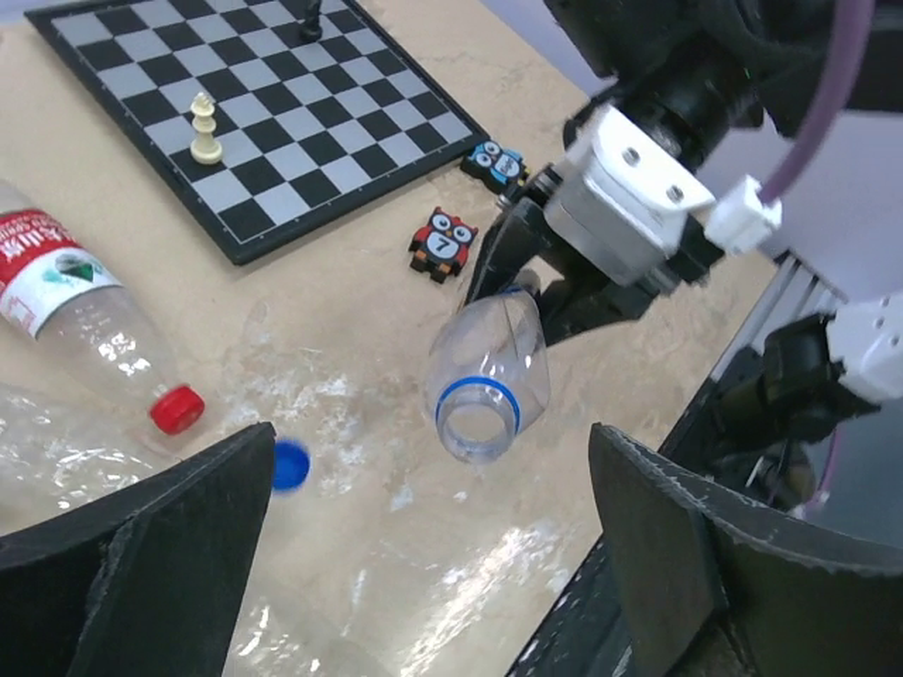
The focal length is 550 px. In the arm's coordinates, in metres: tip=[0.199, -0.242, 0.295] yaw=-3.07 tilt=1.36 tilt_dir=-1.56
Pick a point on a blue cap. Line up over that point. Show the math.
Blue cap: at (287, 476)
Spot straight below the gripper: (326, 564)
Offset right in the picture ≈ -0.034 m
Offset up in the picture ≈ 0.056 m
Picture right, in the arm's axes = (cos(yaw), sin(yaw)) = (cos(-3.07), sin(-3.07)) = (-0.997, -0.072)
Picture up, in the arm's axes = (-sin(yaw), cos(yaw)) = (0.072, -0.997)
Move = offset right × picture right + offset up × picture up = -0.034 × (-0.997, -0.072) + 0.056 × (0.072, -0.997) = (0.038, -0.053) m
New position = tip + move = (0.199, -0.242) + (0.038, -0.053) = (0.237, -0.295) m
Distance to move = √(0.038² + (-0.053)²) = 0.065 m
Already lined up (within 0.02 m)? 0.065 ≥ 0.02, so no
